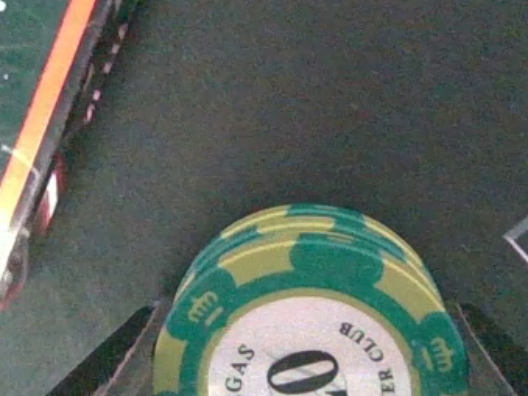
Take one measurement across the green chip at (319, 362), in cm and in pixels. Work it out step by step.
Actual span ≈ 3.7 cm
Opposite edges: (154, 361), (466, 364)
Apparent span = √((466 − 154)² + (364 − 361)²) = 312 px
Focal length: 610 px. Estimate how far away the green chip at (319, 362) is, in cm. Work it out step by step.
Distance from the camera = focal length × actual span ÷ apparent span = 610 × 3.7 ÷ 312 = 7.2 cm
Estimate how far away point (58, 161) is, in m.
0.09
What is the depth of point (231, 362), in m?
0.07
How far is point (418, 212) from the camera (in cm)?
9.3
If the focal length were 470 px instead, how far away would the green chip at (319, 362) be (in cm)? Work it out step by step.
Distance from the camera = focal length × actual span ÷ apparent span = 470 × 3.7 ÷ 312 = 5.6 cm
